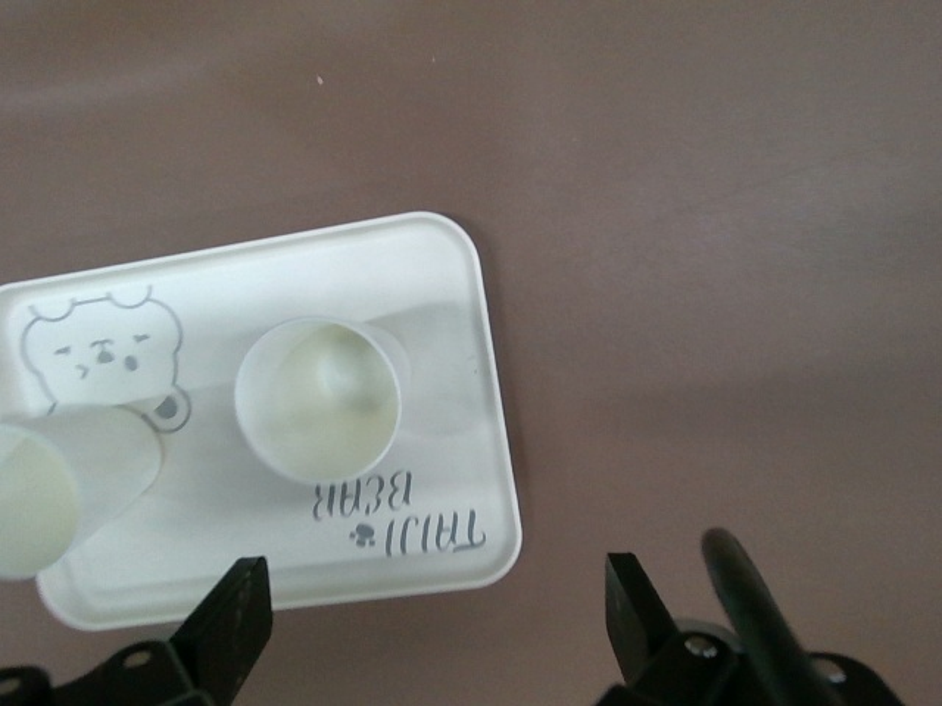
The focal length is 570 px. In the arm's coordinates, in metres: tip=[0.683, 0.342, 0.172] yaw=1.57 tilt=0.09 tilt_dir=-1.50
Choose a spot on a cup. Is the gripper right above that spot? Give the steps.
Cup: at (318, 383)
Spot straight below the gripper: (480, 421)
Error right in the image ≈ -0.097 m
Error up in the image ≈ 0.022 m
Image right, in the arm's axes = (cos(yaw), sin(yaw)) = (cos(1.57), sin(1.57)) = (0.001, 1.000)
Image up, in the arm's axes = (-sin(yaw), cos(yaw)) = (-1.000, 0.001)
Move = error right × image right + error up × image up = -0.097 × (0.001, 1.000) + 0.022 × (-1.000, 0.001) = (-0.022, -0.097) m
Target = tip + move = (0.683, 0.342) + (-0.022, -0.097) = (0.661, 0.245) m
Length of the move = √((-0.022)² + (-0.097)²) = 0.099 m
Lined up (within 0.02 m)? 0.099 ≥ 0.02, so no
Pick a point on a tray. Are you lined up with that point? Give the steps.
Tray: at (430, 522)
Spot straight below the gripper: (480, 421)
Error right in the image ≈ -0.032 m
Error up in the image ≈ -0.064 m
Image right, in the arm's axes = (cos(yaw), sin(yaw)) = (cos(1.57), sin(1.57)) = (0.001, 1.000)
Image up, in the arm's axes = (-sin(yaw), cos(yaw)) = (-1.000, 0.001)
Move = error right × image right + error up × image up = -0.032 × (0.001, 1.000) + (-0.064) × (-1.000, 0.001) = (0.064, -0.032) m
Target = tip + move = (0.683, 0.342) + (0.064, -0.032) = (0.747, 0.310) m
Length of the move = √(0.064² + (-0.032)²) = 0.072 m
Lined up (within 0.02 m)? 0.072 ≥ 0.02, so no
